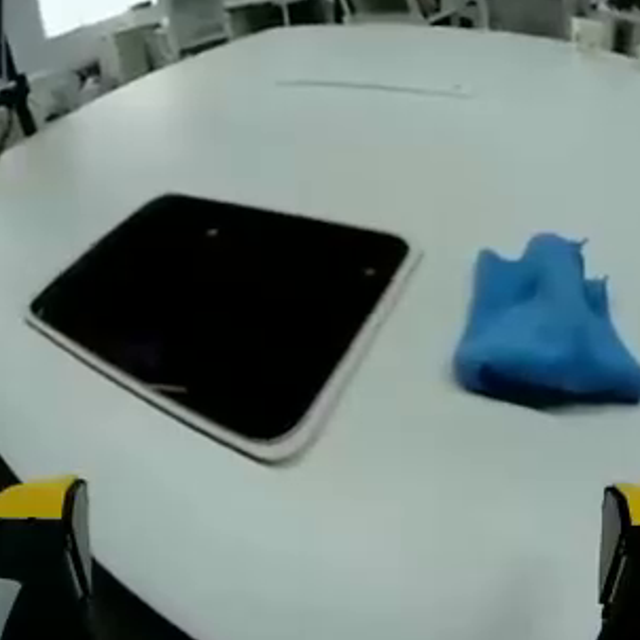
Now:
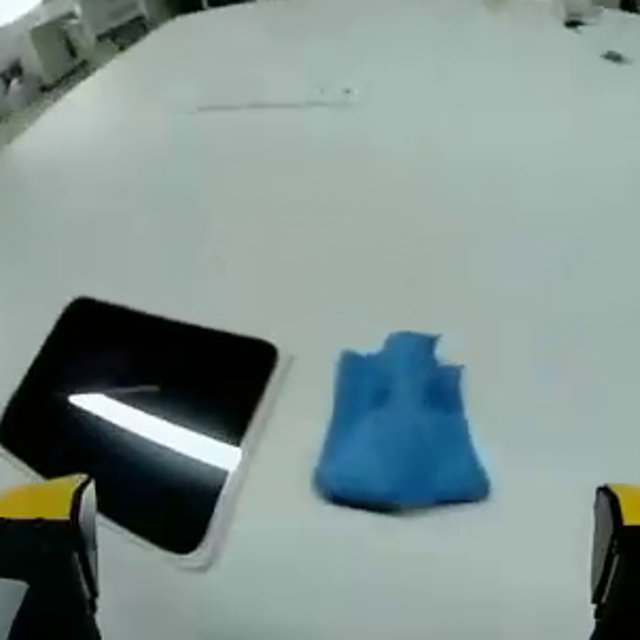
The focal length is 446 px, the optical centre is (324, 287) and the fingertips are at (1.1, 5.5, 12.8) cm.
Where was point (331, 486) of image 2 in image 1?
[479, 360]
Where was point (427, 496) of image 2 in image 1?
[591, 381]
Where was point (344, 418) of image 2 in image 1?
[486, 305]
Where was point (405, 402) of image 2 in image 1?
[560, 289]
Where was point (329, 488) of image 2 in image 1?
[475, 364]
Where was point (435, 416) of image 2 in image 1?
[588, 313]
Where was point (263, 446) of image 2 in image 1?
[388, 327]
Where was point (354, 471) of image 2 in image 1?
[507, 346]
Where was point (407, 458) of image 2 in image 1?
[571, 336]
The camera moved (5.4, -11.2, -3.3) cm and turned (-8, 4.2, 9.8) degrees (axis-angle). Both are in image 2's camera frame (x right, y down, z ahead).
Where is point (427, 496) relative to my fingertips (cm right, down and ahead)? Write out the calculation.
Match in image 1: (591, 381)
Lens distortion: too large to triangulate
Depth by eye ≈ 21.4 cm
Right of the camera ≈ 5.4 cm
Down from the camera ≈ 11.1 cm
Offset = (right, down, depth) - fingertips = (5.4, 11.1, 21.4) - (1.1, 5.5, 12.8) = (4.3, 5.6, 8.6) cm
Between the fingers? no
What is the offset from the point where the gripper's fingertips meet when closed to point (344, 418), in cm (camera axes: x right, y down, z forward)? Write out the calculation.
Match in image 1: (486, 305)
Lens distortion: small
With the camera's turn undone = (486, 305) rotated by (8, -4.2, -9.8) degrees = (447, 218)
Shift in y = 218 - 418 = -200 px
Pixels from centre = 218 - 287 = -69 px
Depth = (focal length × move down - pixels from centre × move ahead) / shift = (446 × (-11.2) - (-69) × (-3.3)) / (-200) = (-4995.2 - 227.7) / (-200) = -5222.9 / (-200) = 26.1 cm
Right of the camera ≈ 1.2 cm
Down from the camera ≈ 7.9 cm
Offset = (right, down, depth) - fingertips = (1.2, 7.9, 26.1) - (1.1, 5.5, 12.8) = (0.1, 2.4, 13.3) cm
Between the fingers? no
